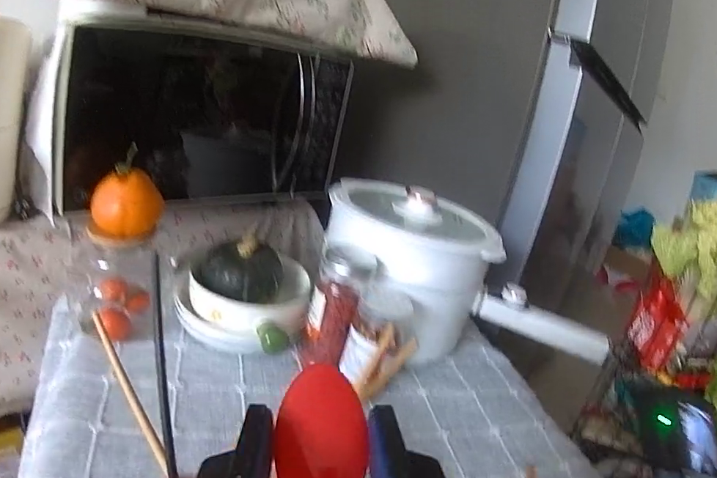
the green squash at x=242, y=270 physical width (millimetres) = 94
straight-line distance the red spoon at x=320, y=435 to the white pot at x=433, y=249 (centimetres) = 40.2
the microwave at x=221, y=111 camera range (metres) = 0.567
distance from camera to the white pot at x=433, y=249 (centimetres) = 48.4
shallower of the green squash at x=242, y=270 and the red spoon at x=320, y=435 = red spoon
